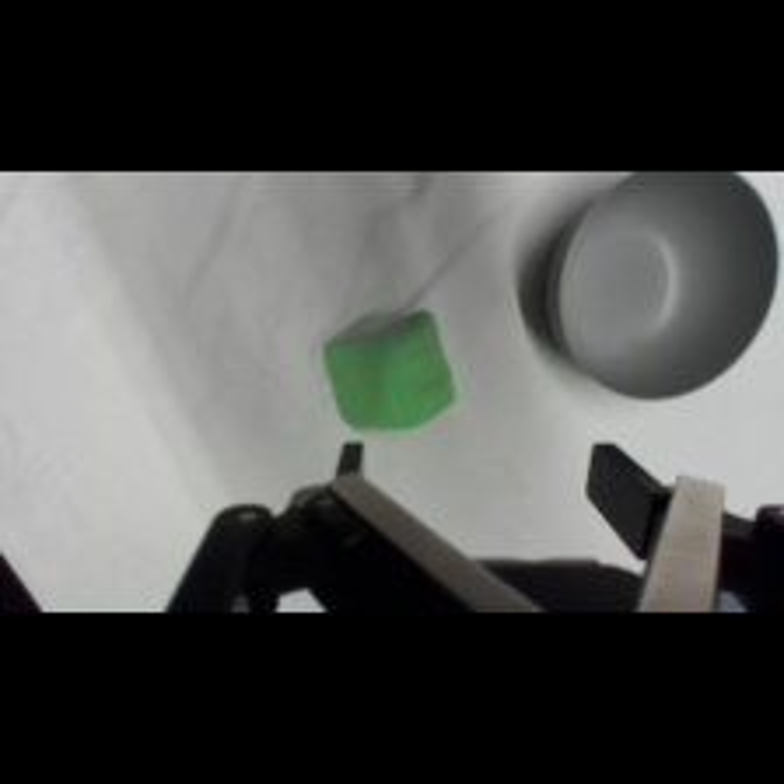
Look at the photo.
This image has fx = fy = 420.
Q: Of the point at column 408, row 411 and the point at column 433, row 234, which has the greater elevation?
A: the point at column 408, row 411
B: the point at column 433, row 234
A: A: the point at column 408, row 411
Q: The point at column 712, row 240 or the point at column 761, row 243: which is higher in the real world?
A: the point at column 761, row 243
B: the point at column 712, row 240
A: A: the point at column 761, row 243
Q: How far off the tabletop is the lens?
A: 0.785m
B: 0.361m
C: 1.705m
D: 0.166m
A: B: 0.361m
